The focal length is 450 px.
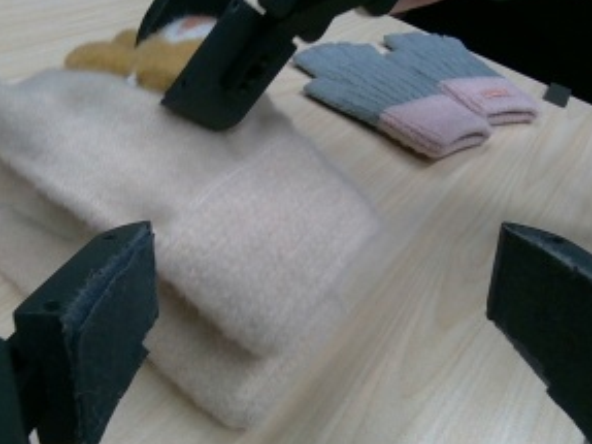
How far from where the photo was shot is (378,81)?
355mm

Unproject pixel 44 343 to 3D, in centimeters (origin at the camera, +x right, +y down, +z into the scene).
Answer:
(-3.6, 1.7, 6.3)

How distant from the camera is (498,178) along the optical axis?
0.311 meters

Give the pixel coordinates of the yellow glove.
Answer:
(126, 58)

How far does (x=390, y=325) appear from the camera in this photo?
0.206m

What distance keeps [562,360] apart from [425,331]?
132 millimetres

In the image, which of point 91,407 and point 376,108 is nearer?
point 91,407

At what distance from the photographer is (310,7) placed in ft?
0.379

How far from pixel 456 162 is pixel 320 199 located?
18.8cm

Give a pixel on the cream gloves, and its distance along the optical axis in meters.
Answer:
(188, 197), 0.142 meters

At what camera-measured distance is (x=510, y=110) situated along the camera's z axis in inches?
14.24

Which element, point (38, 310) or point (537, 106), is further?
point (537, 106)

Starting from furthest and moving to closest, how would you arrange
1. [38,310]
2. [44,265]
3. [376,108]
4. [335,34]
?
[335,34]
[376,108]
[44,265]
[38,310]

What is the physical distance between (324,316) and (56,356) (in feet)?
0.441

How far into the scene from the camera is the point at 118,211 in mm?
134

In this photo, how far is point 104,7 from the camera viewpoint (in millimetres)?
381

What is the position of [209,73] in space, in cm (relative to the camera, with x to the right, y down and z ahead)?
(-2.5, -4.3, 12.9)

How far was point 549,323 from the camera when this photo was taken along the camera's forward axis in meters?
0.082

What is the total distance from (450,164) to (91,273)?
0.283 m
